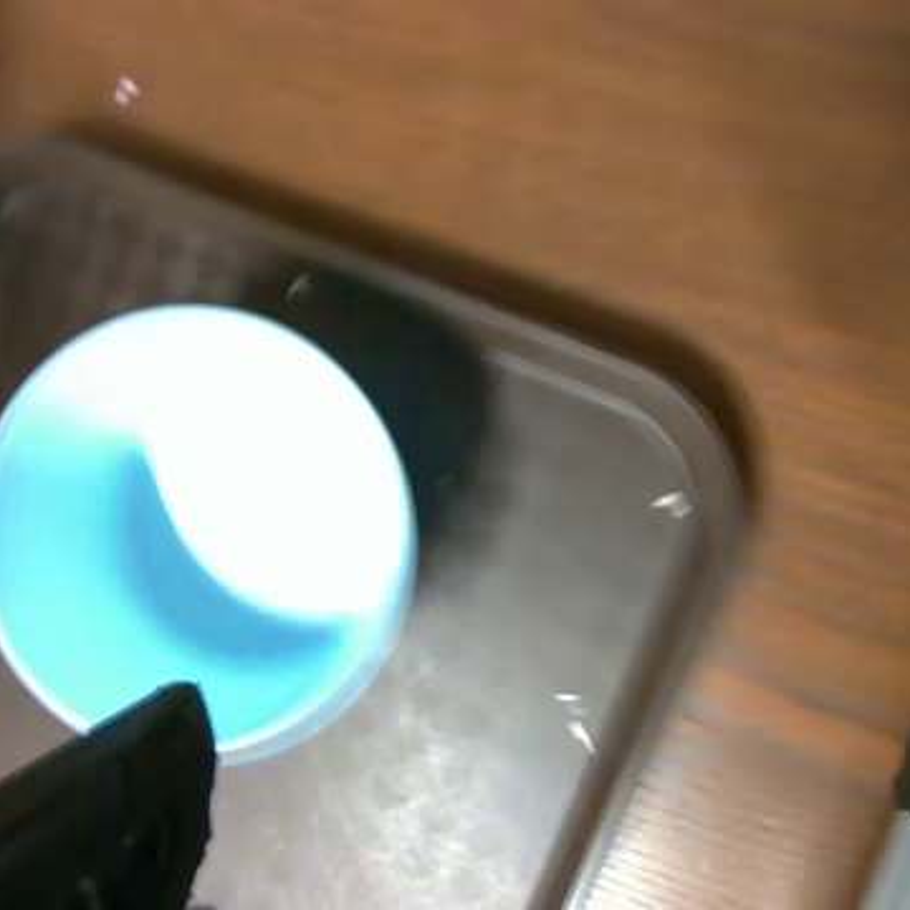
**To tow the light blue cup toward the nearer side edge of the picture, do you pull it left?**
yes

**If the light blue cup were reflected across the gripper in the camera view, which side of the gripper would it end up on, right or left?**
right

